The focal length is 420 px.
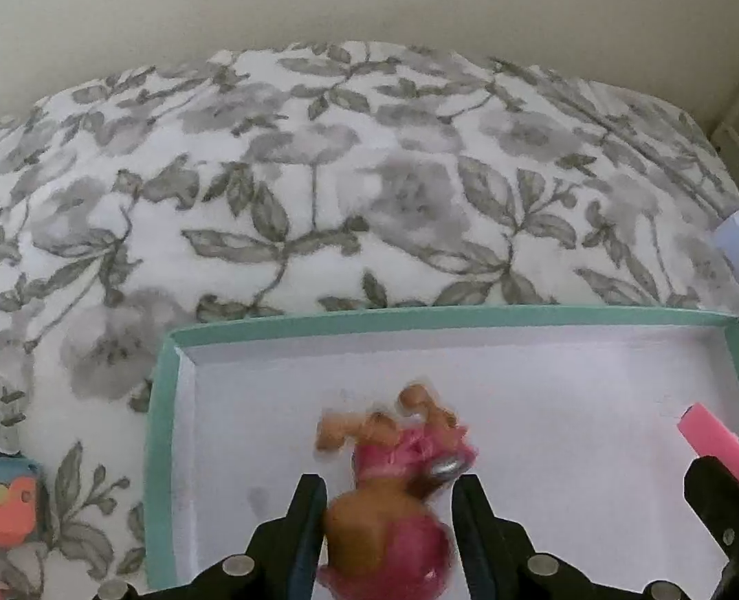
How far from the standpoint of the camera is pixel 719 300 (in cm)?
21.6

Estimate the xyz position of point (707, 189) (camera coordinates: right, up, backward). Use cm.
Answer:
(29.2, 11.6, -27.8)

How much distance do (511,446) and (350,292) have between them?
9.9 centimetres

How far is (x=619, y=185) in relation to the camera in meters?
0.254

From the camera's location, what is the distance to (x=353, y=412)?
166mm

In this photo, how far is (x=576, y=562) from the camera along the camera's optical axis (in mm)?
136

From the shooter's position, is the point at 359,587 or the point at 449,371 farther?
the point at 449,371

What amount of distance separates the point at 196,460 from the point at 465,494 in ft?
0.369

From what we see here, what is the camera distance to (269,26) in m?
0.332

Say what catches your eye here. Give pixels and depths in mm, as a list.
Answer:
- teal-rimmed white tray (161, 457): 133 mm

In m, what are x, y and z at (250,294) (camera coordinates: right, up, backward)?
(-0.056, 0.004, -0.194)

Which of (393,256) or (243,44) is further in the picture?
(243,44)

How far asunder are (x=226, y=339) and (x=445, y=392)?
92 mm

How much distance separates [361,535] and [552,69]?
0.415 metres

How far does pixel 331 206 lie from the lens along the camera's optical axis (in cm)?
21.9

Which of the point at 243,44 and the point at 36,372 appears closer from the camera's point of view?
the point at 36,372

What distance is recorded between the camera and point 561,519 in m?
0.146

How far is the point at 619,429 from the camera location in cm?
16.7
